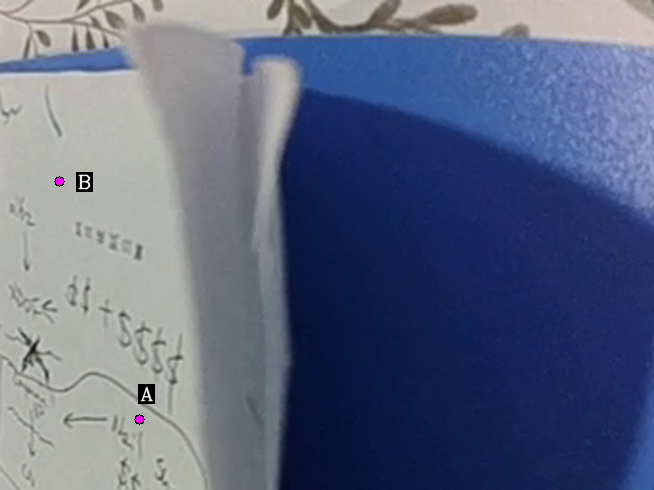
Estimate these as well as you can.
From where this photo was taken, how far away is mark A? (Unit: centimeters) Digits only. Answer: 12.5
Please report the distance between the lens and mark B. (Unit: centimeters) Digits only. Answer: 14.3
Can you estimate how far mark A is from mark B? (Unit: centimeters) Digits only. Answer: 5.4
